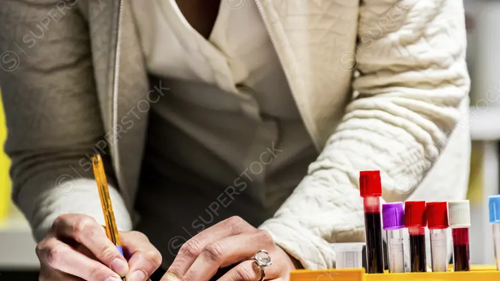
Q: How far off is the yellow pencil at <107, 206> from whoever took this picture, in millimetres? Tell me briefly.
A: I'd say 1022 millimetres.
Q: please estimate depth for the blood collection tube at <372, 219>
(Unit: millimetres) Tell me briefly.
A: Depth: 889 millimetres.
